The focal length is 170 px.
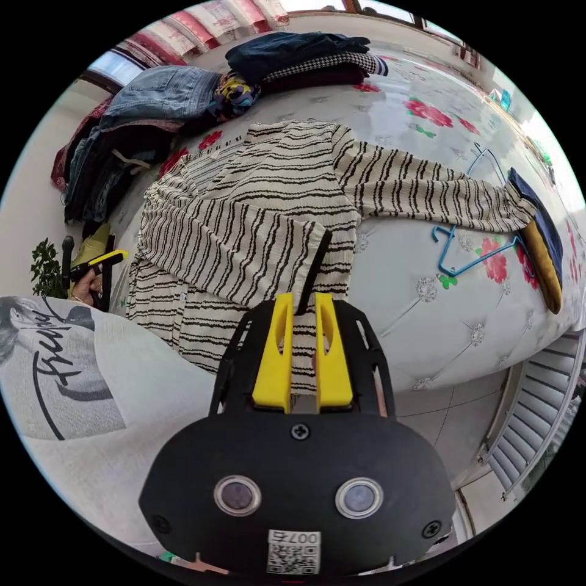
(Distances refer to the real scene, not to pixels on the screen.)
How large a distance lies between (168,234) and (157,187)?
8.68 inches

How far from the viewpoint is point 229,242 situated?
9.29 inches

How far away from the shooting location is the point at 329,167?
20.2 cm

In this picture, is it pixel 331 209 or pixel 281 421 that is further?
pixel 331 209

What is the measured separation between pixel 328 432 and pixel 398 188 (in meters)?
0.271

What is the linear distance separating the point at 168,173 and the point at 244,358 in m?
0.550

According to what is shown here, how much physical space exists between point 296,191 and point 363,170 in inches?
4.11

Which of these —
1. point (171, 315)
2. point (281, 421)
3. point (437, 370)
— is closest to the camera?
point (281, 421)

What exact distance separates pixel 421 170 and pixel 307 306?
0.914 ft

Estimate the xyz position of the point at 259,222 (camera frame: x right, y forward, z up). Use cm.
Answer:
(-4.9, 22.2, 10.5)

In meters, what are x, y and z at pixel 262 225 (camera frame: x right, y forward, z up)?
(-0.045, 0.222, 0.100)

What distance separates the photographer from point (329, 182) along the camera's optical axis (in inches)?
8.07

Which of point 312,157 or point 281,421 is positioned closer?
point 281,421

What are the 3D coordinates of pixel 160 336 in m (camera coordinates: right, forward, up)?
(-0.266, 0.273, -0.076)

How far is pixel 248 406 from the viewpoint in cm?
5.7

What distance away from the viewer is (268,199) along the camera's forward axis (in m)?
0.217

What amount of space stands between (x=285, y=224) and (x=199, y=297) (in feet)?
0.567

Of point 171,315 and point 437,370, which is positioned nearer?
point 437,370

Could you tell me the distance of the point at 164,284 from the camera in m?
0.280

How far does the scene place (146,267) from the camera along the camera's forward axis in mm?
304

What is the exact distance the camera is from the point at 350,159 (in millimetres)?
183

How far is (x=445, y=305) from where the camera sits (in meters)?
0.171

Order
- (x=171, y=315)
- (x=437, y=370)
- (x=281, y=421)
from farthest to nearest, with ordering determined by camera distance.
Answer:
(x=171, y=315), (x=437, y=370), (x=281, y=421)
